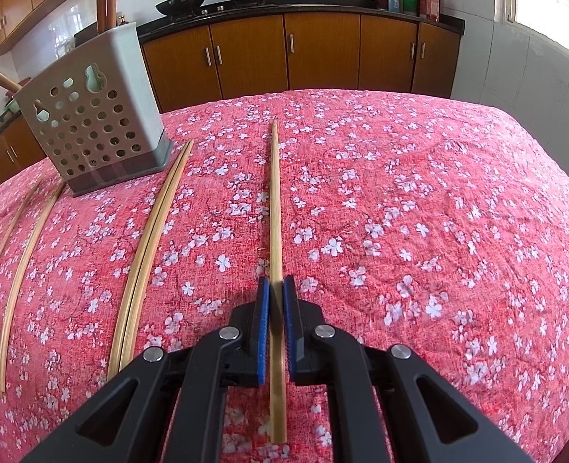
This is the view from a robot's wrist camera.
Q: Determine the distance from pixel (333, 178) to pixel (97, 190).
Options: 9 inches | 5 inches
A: 9 inches
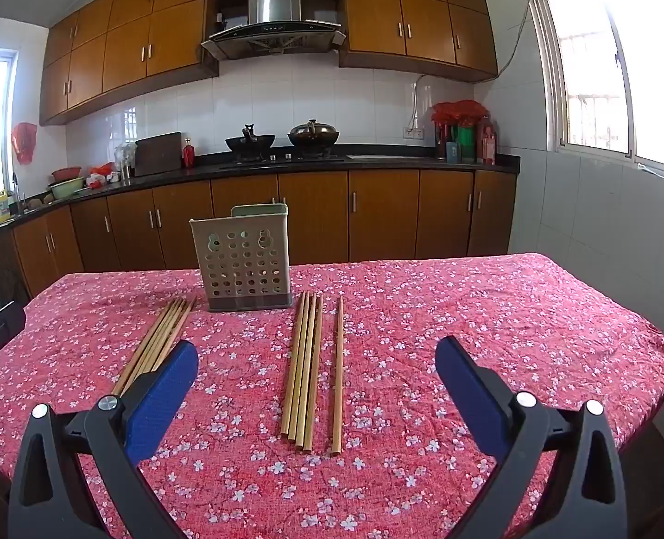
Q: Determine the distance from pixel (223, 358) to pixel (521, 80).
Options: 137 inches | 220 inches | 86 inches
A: 86 inches
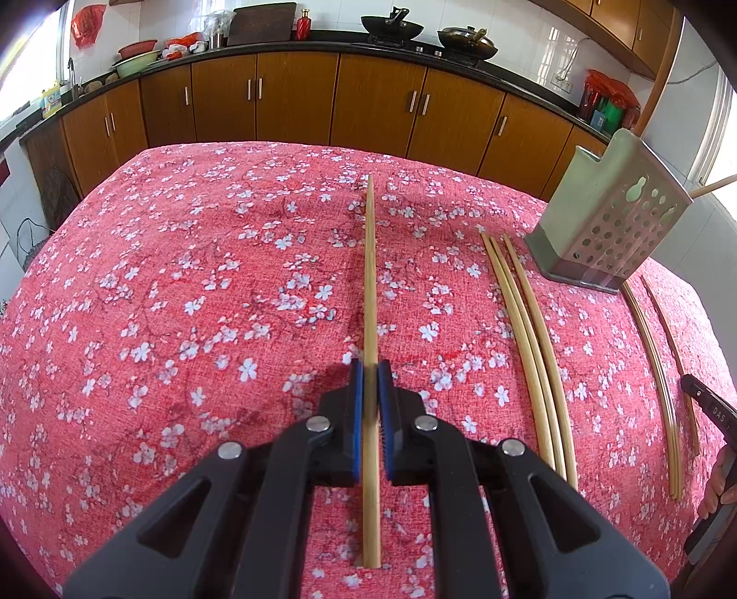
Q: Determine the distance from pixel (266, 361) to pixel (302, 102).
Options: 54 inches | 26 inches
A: 54 inches
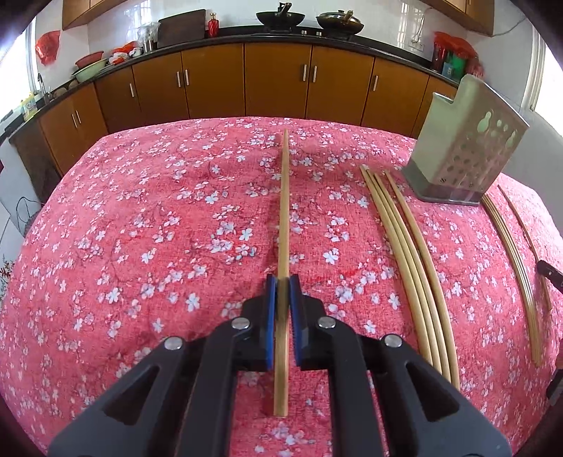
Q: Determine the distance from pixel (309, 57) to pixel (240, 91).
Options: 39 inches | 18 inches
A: 18 inches
